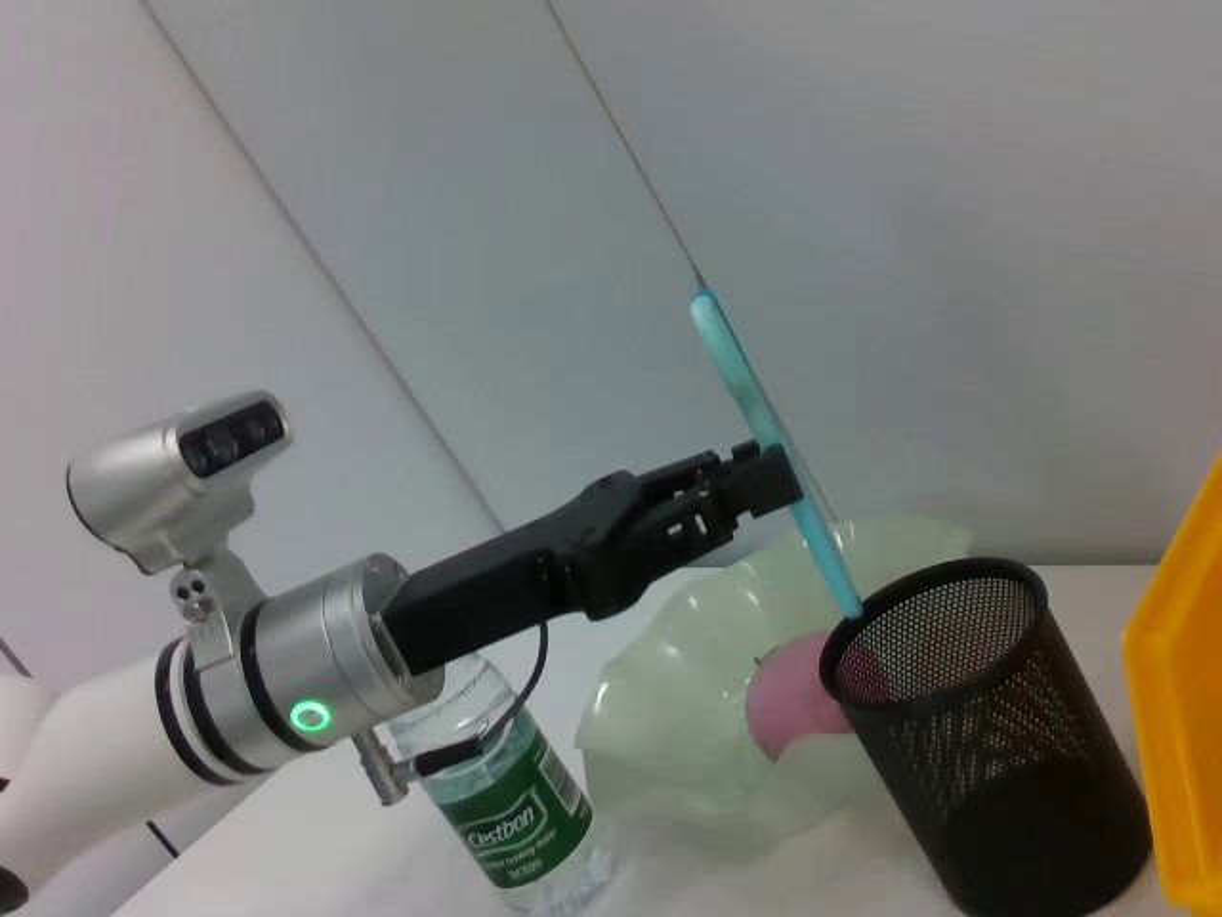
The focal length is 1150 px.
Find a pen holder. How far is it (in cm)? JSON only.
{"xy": [984, 747], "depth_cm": 37.4}
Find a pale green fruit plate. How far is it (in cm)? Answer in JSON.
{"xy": [671, 667], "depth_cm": 62.7}
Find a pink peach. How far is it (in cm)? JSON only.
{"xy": [785, 700], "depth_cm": 51.9}
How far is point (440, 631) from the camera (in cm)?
42.7
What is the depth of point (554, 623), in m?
0.885
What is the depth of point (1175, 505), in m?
0.531
